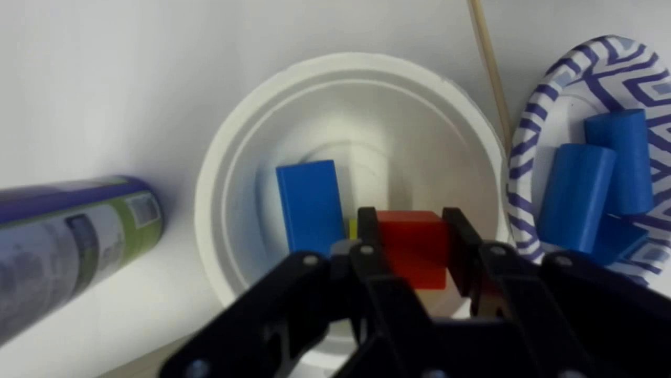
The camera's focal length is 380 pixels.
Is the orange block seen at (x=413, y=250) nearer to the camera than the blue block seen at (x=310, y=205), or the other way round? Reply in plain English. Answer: In the comparison between the blue block seen at (x=310, y=205) and the orange block seen at (x=413, y=250), the closer to the camera is the orange block.
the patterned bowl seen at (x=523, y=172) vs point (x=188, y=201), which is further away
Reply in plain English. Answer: In this photo, of the patterned bowl seen at (x=523, y=172) and point (x=188, y=201), the more distant one is point (x=188, y=201).
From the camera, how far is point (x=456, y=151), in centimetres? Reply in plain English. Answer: Looking through the camera, point (x=456, y=151) is about 20.7 centimetres away.
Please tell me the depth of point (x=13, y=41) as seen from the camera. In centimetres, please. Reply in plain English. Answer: Along the camera's viewing axis, point (x=13, y=41) is 22.3 centimetres out.
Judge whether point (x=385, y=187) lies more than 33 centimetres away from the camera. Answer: no
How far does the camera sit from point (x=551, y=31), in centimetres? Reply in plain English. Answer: The range from the camera to point (x=551, y=31) is 25.6 centimetres.
